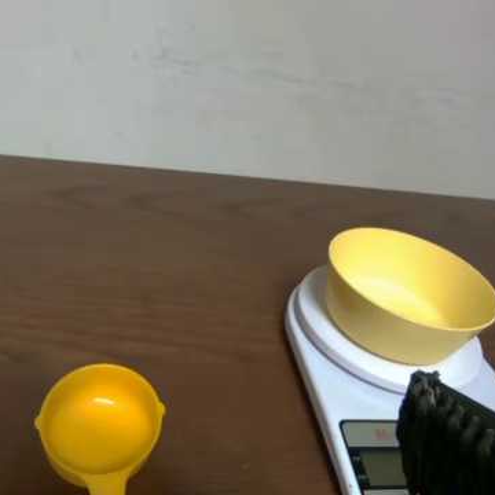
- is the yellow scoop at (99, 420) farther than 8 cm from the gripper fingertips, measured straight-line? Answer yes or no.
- yes
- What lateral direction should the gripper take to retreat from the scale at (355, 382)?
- left
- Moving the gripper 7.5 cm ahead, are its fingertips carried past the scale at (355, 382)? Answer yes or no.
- no
